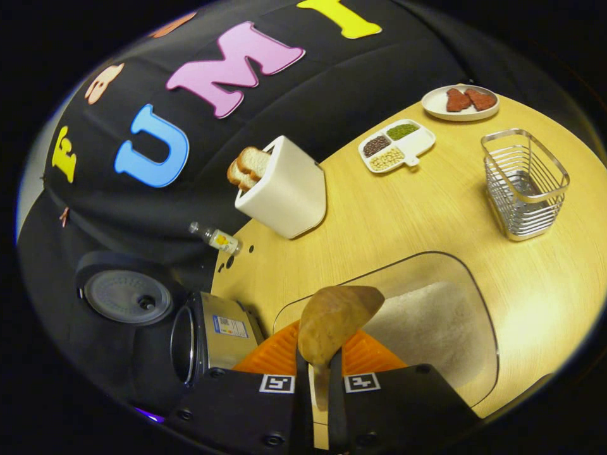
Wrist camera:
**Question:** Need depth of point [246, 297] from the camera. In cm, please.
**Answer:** 47.3

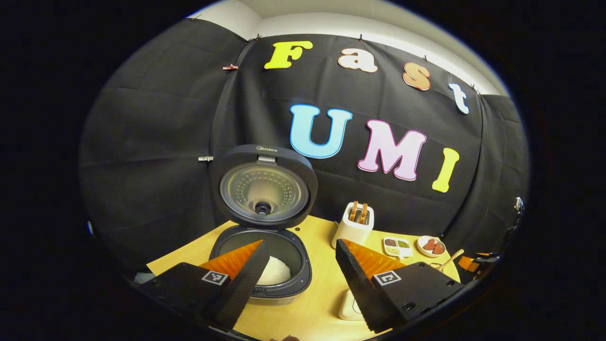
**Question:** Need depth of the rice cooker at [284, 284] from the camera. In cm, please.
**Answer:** 21.4

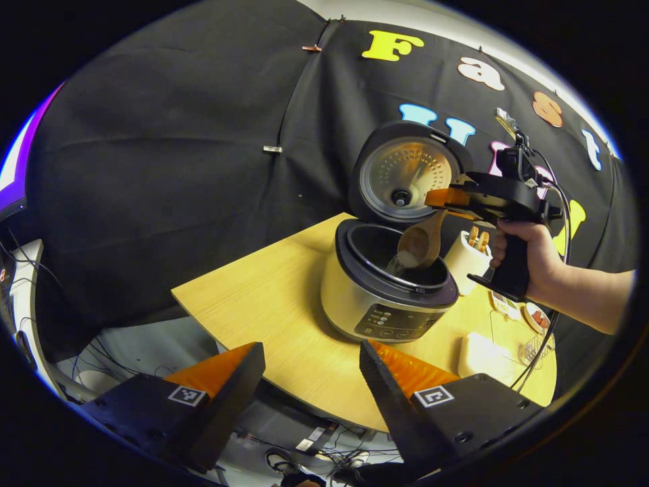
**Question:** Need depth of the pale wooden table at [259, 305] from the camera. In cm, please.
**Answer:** 36.6

